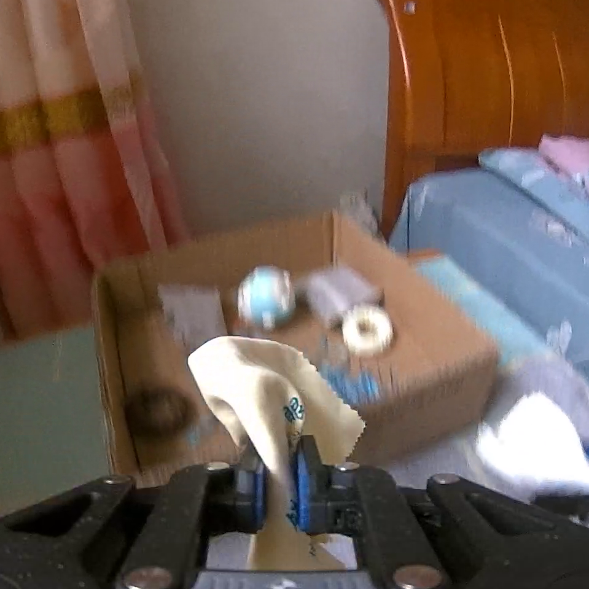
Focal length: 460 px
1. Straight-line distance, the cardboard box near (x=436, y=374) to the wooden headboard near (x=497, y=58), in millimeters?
1173 mm
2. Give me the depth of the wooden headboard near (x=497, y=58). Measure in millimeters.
981 mm
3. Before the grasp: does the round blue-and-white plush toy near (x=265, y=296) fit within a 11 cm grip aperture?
yep
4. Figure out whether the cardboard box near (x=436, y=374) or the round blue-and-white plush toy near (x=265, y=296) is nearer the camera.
the cardboard box
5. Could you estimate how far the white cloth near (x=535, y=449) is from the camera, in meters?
0.205 m
